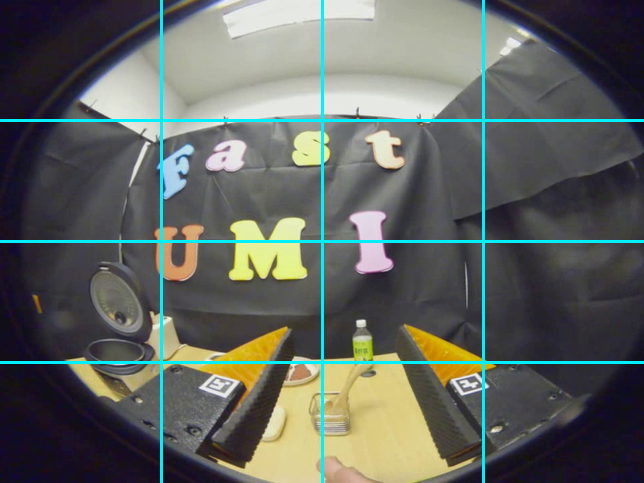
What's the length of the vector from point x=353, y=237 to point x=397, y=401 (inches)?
28.4 in.
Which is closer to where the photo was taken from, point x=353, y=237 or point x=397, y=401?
Point x=397, y=401.
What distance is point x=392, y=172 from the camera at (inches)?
39.1 in.
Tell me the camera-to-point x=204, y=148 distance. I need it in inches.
40.1 in.
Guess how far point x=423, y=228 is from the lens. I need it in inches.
36.1 in.
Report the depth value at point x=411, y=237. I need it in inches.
36.1 in.
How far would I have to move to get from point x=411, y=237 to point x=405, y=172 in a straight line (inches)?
14.7 in.
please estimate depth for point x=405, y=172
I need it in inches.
38.2 in.
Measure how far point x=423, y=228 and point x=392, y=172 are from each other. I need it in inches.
14.1 in.
